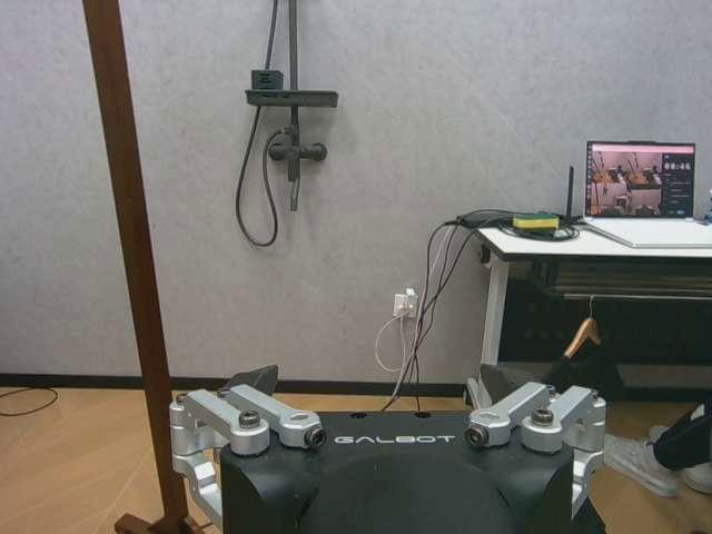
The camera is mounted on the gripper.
### Estimate how far from the lens the surface at [356, 22] is. Give it in feet. Leave out the unit.
4.5

### Give the depth of the surface at [397, 266] relative to the camera. Give it in feet. Leave out the unit.
5.2

### Please report the distance between the lens and the surface at [674, 452]. Give it in feet. Leave out the unit.
3.8

### the camera and the surface at [155, 369] less than 4.3 feet apart? Answer yes or no.
yes

### Which one is deeper in the image, the surface at [399, 17] or the surface at [42, 230]?
surface at [42, 230]

### Depth estimate for the surface at [638, 241], please. Give it in feet. Leave out the unit.
3.6

### how far between the surface at [674, 452] and the surface at [155, 369]
Give it in feet. Leave out the unit.
4.3

